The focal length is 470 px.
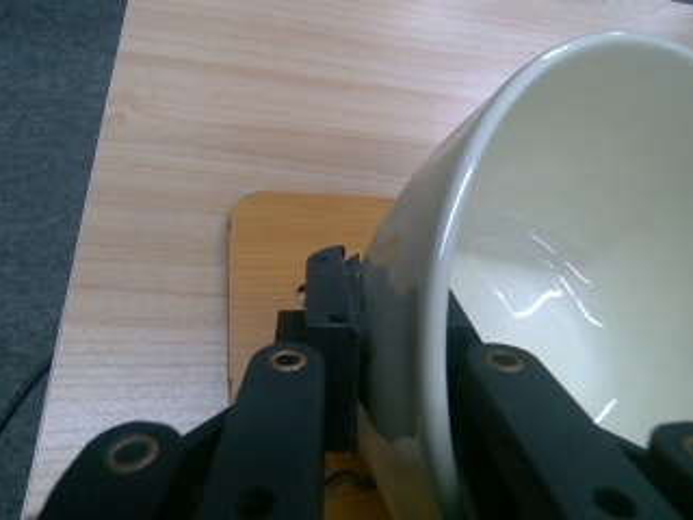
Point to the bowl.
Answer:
(592, 217)

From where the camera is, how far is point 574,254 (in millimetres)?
174

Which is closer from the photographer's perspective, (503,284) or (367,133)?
(503,284)

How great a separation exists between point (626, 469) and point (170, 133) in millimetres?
174

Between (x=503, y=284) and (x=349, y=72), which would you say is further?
(x=349, y=72)

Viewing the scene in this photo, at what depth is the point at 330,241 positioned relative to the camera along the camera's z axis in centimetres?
16.8

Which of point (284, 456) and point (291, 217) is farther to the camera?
point (291, 217)

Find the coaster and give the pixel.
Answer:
[291, 261]

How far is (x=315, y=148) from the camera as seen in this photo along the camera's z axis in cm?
19.3

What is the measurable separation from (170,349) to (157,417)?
0.019 m

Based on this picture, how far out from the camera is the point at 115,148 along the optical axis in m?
0.167

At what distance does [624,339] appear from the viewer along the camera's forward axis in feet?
0.566

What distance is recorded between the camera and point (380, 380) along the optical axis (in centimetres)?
8.2

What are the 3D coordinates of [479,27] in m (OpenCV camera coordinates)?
(0.076, -0.134, 0.274)

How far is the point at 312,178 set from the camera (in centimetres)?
18.4

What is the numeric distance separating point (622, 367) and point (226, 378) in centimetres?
13.7

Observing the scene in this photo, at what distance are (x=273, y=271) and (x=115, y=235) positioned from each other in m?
0.053

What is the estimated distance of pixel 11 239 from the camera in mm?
744

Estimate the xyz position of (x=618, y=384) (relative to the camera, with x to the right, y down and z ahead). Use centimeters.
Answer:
(9.5, 4.4, 16.9)
